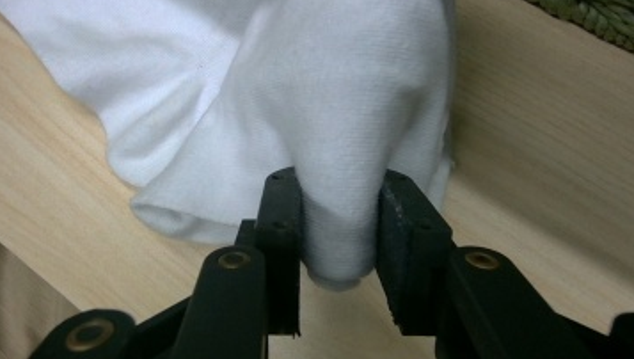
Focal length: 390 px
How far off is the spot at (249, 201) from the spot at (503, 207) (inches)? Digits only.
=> 3.2
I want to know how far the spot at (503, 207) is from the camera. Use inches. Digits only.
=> 5.0
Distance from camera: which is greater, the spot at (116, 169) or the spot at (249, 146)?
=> spot at (116, 169)
